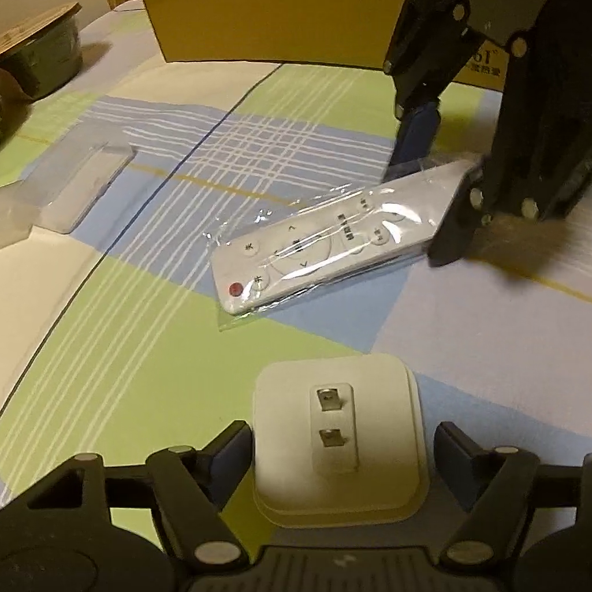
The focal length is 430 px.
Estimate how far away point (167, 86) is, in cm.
31.3
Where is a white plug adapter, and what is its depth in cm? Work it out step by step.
Pixel: (335, 477)
Endpoints: (254, 445), (423, 435)
Span in pixels = sqrt((423 - 254)^2 + (445 - 435)^2) = 169 px
Actual span: about 5.5 cm
Distance from the camera = focal length * actual span / span in pixels = 430 * 5.5 / 169 = 14.0 cm
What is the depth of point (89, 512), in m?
0.063
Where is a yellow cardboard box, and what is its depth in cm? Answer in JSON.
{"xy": [294, 9], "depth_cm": 26.5}
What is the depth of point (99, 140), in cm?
28.3
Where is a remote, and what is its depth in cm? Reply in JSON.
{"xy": [318, 245], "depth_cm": 20.5}
